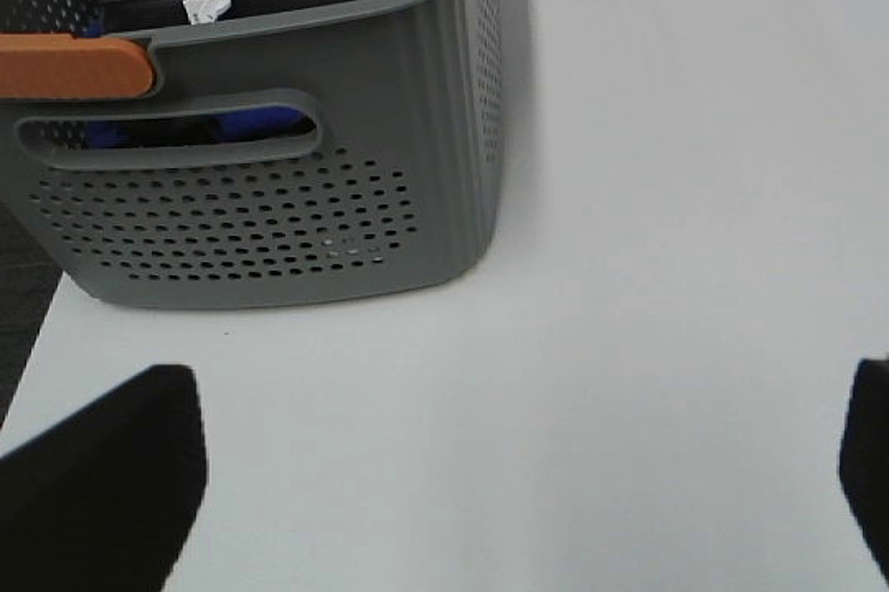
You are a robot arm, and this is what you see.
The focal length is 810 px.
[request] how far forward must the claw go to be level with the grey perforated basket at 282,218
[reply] 25.1 cm
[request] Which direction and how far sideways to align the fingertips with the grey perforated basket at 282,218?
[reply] Left: 10.8 cm
